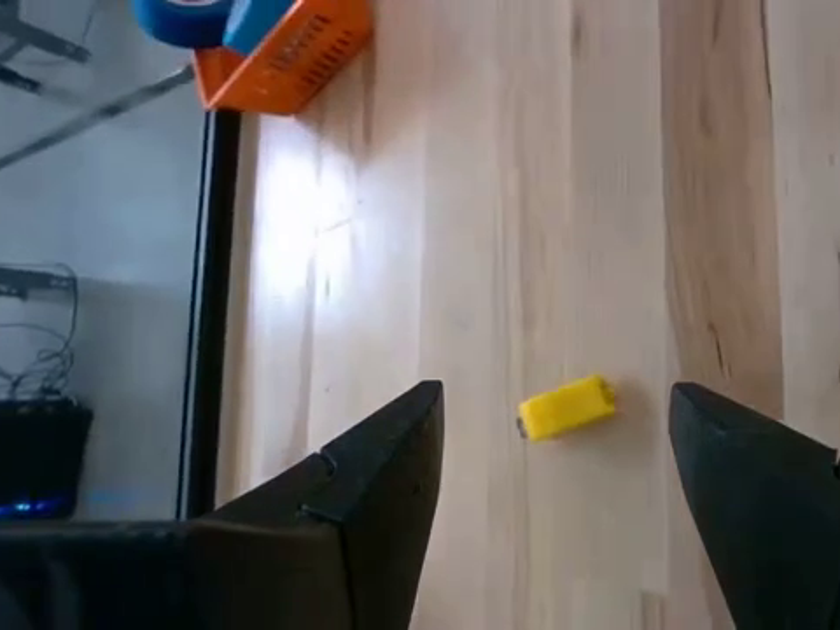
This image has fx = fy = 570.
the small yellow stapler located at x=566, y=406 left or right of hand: Right.
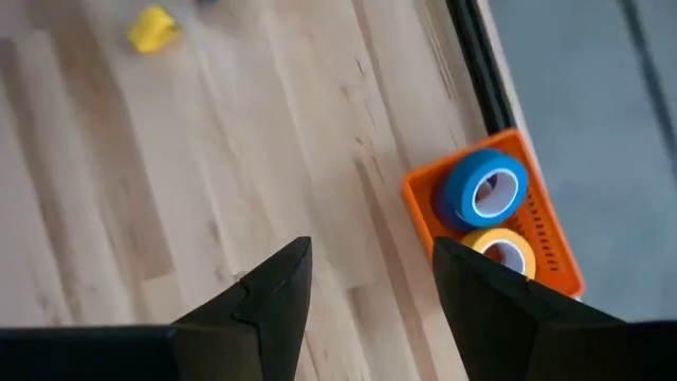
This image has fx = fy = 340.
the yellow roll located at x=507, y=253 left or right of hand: Right.
